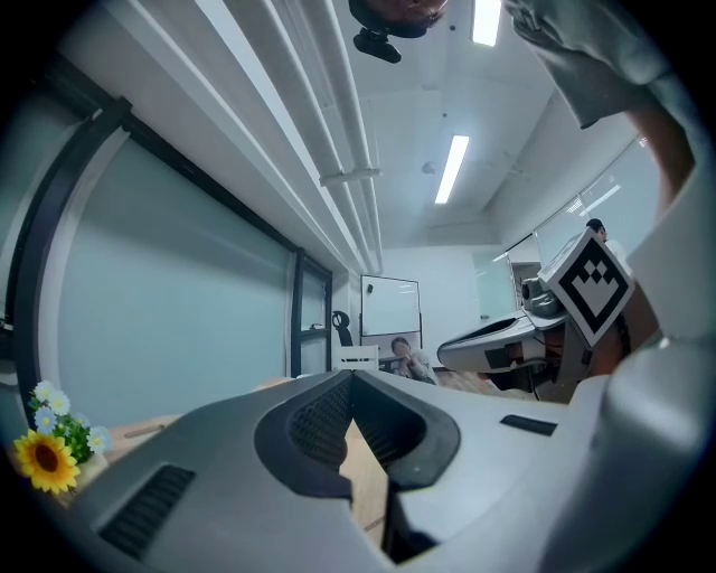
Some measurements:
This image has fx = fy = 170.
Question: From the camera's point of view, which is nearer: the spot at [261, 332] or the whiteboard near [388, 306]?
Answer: The spot at [261, 332].

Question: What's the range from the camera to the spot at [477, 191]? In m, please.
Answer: Around 2.477 metres.

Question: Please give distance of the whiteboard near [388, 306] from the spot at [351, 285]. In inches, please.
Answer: Around 25.9 inches.

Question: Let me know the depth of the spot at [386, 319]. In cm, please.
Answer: Around 253.6 centimetres.

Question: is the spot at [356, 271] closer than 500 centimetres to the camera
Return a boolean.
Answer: True

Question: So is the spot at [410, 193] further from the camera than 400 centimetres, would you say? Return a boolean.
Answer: False

